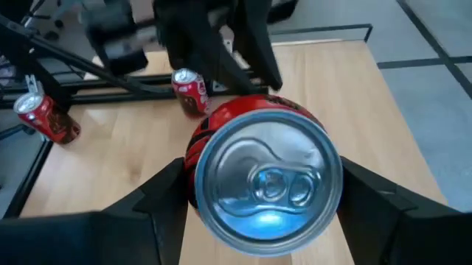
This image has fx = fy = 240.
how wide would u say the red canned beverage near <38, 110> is Approx. 2.6 inches.
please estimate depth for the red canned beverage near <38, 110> Approx. 19.2 inches.
